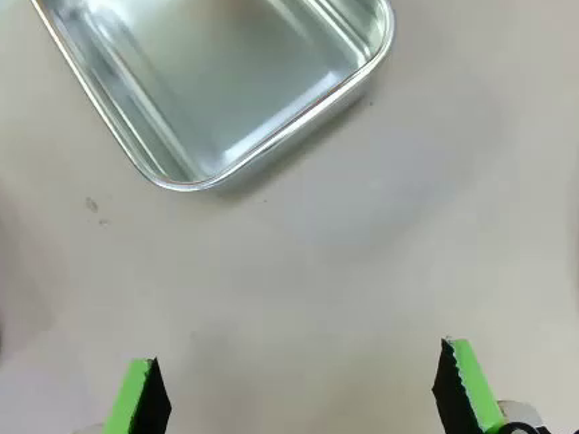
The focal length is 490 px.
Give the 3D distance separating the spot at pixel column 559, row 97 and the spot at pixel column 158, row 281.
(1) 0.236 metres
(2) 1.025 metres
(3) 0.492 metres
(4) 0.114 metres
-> 1
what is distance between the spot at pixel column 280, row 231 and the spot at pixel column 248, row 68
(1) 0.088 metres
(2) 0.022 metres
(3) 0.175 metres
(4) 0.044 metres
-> 1
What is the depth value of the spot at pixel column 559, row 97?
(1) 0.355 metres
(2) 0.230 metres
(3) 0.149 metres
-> 2
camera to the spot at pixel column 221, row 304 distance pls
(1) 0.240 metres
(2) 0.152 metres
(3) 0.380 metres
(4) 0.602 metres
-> 1
